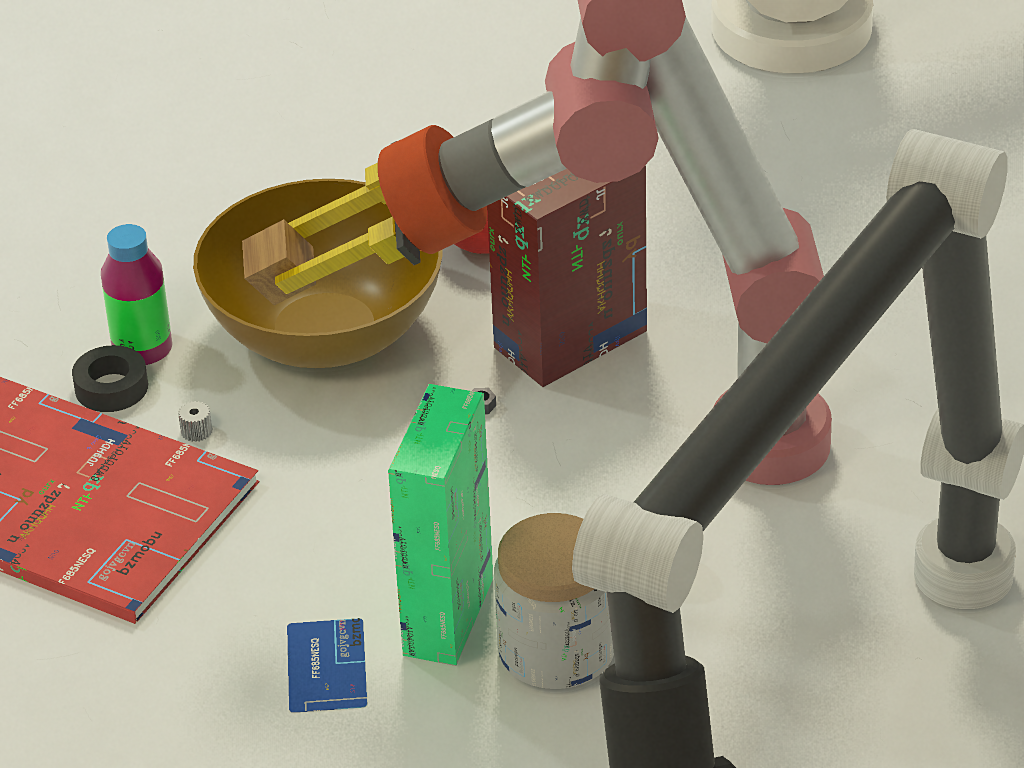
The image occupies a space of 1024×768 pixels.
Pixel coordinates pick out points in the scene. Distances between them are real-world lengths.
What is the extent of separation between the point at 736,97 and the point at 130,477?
2.190ft

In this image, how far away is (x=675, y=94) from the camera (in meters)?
2.151

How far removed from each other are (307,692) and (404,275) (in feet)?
1.407

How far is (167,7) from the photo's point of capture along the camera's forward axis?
286.8cm

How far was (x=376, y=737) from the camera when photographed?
7.217 feet

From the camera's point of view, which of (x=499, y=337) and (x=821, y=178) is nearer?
(x=499, y=337)

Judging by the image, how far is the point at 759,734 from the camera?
219.0 cm

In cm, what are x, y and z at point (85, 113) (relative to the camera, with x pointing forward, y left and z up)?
(275.2, 36.4, 23.1)

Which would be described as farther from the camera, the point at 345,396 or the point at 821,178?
the point at 821,178

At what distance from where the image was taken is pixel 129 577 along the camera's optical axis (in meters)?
2.308

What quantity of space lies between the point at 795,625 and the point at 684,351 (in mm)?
306

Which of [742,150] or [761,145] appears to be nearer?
[742,150]

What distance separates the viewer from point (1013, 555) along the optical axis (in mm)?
2266

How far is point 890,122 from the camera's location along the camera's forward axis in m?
2.705

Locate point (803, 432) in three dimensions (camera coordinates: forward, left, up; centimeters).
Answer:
(236.6, -21.4, -3.6)

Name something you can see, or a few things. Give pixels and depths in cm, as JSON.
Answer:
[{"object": "bowl", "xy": [325, 311], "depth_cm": 253.7}]

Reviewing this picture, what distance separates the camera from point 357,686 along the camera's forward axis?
7.333 feet

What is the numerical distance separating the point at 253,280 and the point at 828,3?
2.332 ft
